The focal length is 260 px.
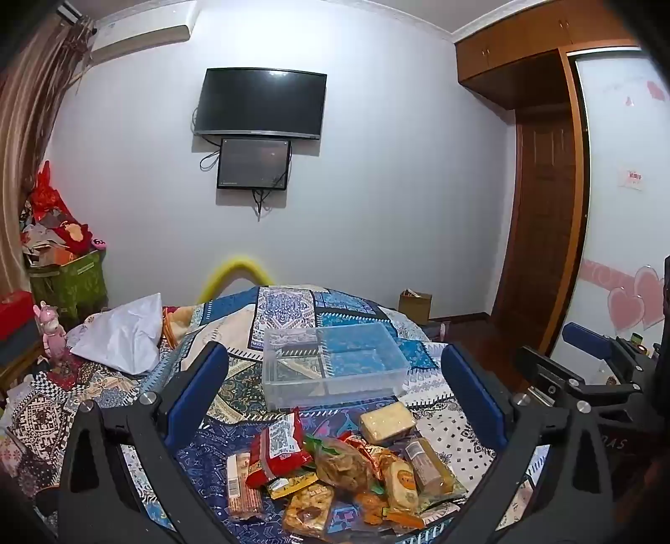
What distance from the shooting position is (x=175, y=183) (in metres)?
1.231

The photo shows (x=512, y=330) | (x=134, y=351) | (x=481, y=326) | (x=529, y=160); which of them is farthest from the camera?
(x=481, y=326)

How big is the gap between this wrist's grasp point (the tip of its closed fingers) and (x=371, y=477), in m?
0.235

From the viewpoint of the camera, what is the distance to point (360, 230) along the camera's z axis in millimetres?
1620

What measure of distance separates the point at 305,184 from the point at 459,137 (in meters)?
1.250

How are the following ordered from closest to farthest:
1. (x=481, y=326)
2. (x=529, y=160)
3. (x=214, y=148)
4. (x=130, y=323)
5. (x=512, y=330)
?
1. (x=130, y=323)
2. (x=214, y=148)
3. (x=529, y=160)
4. (x=512, y=330)
5. (x=481, y=326)

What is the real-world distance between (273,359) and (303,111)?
1.304m

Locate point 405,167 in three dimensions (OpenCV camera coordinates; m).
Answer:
(0.465, -0.684, 1.577)

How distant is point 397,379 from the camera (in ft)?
1.406

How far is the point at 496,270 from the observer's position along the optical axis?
2.056 metres

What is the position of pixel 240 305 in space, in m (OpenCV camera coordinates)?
(-0.288, 0.106, 0.744)

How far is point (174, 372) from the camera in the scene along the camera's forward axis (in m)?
0.454

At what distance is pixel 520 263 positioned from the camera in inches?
70.13

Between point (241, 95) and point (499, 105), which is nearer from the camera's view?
point (241, 95)

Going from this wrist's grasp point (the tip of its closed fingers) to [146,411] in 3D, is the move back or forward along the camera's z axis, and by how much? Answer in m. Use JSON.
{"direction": "back", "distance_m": 0.074}

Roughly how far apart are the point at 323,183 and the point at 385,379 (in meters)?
1.280

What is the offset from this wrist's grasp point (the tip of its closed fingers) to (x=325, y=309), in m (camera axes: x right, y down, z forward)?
(-0.026, 0.077, 0.606)

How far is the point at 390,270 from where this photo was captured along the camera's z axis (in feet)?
5.778

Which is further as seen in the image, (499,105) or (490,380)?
(499,105)

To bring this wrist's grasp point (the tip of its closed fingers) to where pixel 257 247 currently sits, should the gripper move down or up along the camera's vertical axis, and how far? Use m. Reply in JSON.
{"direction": "up", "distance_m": 0.168}

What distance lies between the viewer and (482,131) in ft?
5.415

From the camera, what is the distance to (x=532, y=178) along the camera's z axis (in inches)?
61.64

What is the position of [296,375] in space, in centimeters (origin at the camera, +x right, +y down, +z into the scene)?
(-7.9, 21.3, 48.8)

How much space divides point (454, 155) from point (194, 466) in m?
2.116

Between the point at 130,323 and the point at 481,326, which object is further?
the point at 481,326

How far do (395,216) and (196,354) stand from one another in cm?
146.2
